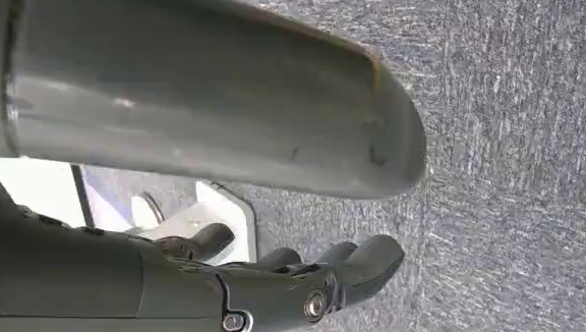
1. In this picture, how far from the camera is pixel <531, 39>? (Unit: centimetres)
Roughly 53.9 centimetres.
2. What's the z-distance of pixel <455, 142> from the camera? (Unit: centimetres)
Around 66.1 centimetres.
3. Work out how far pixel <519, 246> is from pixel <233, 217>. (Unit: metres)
Roughly 0.778 metres in a straight line.
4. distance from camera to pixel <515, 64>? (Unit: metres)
Pixel <515, 64> sits about 0.563 metres away.
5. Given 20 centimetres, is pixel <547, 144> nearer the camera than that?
No
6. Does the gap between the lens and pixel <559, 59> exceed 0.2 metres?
Yes
